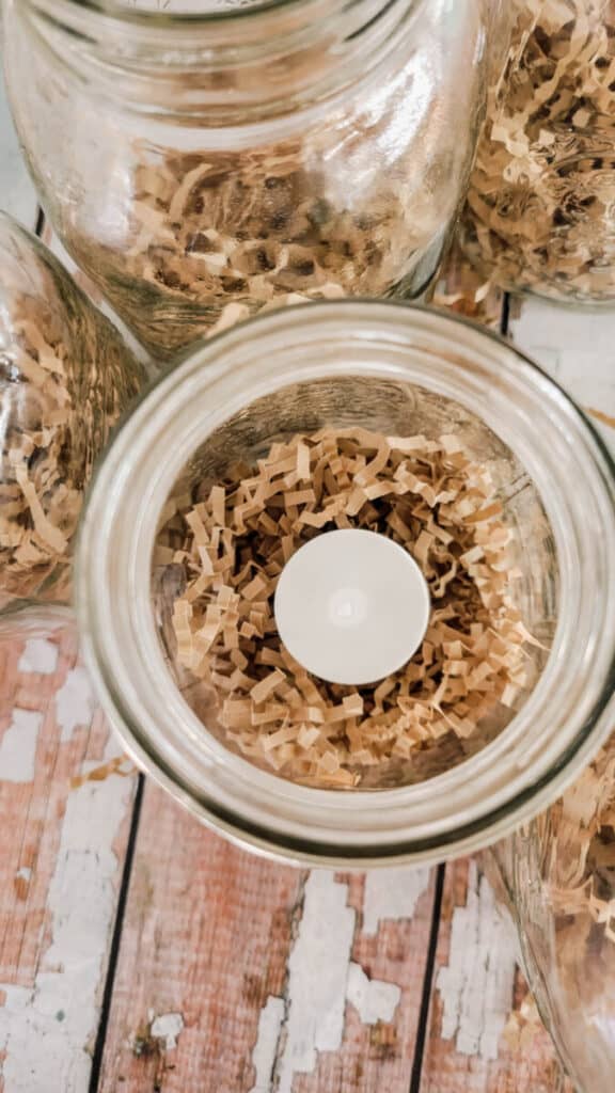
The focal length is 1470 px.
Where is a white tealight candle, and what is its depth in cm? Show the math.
Pixel: (351, 606)
Endpoints: (316, 536), (388, 675)
Apparent size = √((388 − 316)² + (675 − 536)²) = 157 px
Real size ≈ 3.8 cm
Depth = focal length × real size / apparent size = 1470 × 3.8 / 157 = 35.6 cm
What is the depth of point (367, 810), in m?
0.336
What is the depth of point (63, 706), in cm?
49.3
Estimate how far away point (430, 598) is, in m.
0.366
